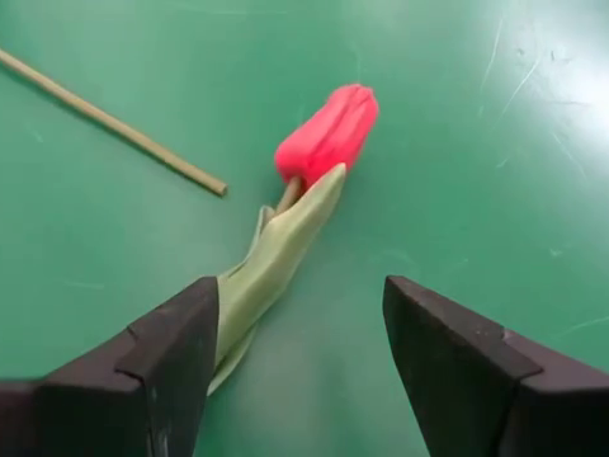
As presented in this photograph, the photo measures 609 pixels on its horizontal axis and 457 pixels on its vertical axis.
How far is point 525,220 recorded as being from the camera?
0.180m

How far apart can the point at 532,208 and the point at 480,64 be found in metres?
0.092

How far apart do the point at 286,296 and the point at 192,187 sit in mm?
61

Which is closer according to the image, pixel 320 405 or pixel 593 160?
pixel 320 405

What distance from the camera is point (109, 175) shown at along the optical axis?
0.165 m

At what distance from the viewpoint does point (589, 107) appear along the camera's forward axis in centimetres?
22.0

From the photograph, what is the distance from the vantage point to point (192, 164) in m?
0.173

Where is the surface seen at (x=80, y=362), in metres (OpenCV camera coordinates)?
(-0.034, 0.021, 0.060)

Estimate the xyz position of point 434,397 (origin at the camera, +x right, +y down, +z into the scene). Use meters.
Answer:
(0.027, 0.036, 0.091)

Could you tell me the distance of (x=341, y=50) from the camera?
0.730 ft

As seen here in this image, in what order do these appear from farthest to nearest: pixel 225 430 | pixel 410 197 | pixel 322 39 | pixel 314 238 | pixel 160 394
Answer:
1. pixel 322 39
2. pixel 410 197
3. pixel 314 238
4. pixel 225 430
5. pixel 160 394

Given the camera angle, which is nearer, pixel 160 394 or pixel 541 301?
pixel 160 394

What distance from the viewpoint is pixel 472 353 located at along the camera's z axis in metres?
0.074

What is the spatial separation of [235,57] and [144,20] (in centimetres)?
5.9

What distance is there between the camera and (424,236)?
169 millimetres

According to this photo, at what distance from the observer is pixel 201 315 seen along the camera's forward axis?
82 millimetres

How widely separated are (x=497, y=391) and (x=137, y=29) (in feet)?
0.756

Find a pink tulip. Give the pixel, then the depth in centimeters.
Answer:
(326, 133), 15.3 centimeters
